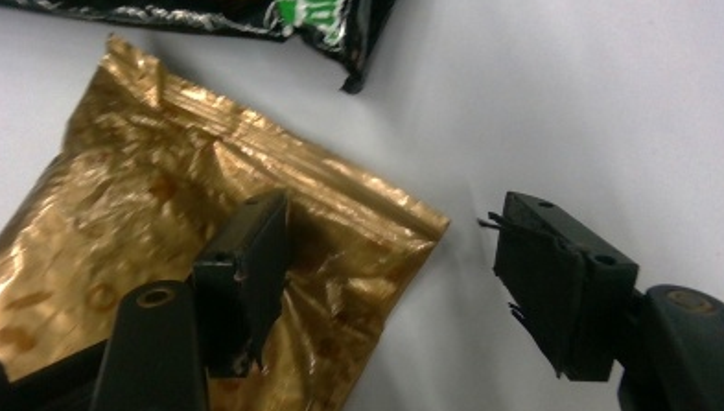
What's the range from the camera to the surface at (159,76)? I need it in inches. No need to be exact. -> 4in
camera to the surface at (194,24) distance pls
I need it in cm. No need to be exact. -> 9cm
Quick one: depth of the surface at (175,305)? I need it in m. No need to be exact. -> 0.06m
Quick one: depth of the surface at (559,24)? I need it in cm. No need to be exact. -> 12cm
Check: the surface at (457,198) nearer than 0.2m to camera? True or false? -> true
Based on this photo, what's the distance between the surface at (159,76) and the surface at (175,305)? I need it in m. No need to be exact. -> 0.06m
